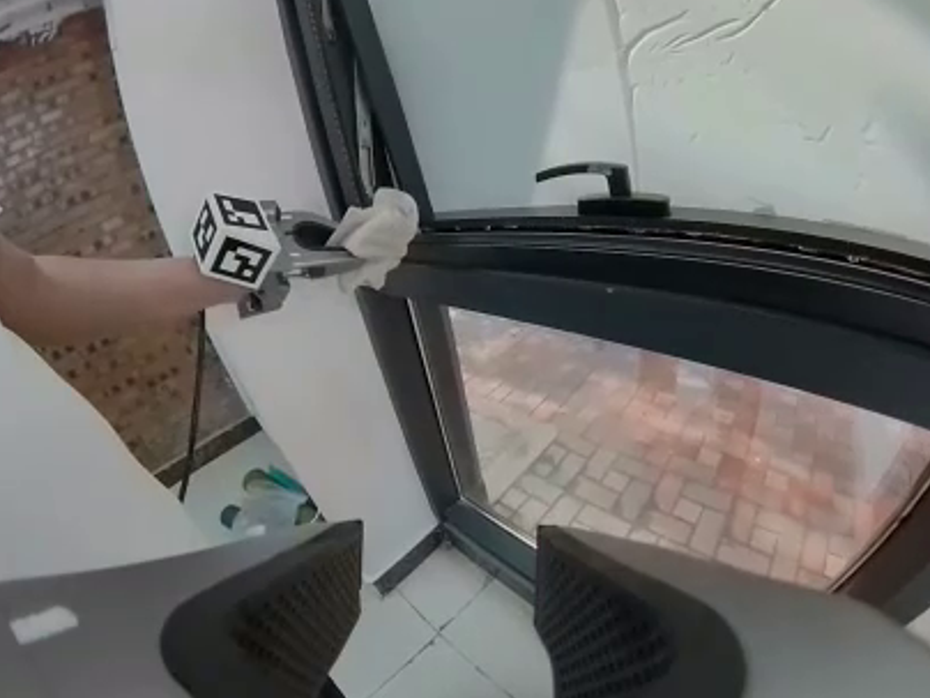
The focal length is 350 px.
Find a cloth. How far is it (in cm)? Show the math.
Location: (378, 236)
Endpoints: (343, 217), (400, 259)
Apparent size = √((400 - 343)² + (259 - 217)²) = 71 px
Physical size ≈ 9.0 cm
Distance = focal length × physical size / apparent size = 350 × 9.0 / 71 = 44.4 cm
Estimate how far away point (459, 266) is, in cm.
45.2
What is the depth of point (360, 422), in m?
0.729
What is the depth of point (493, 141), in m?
0.451
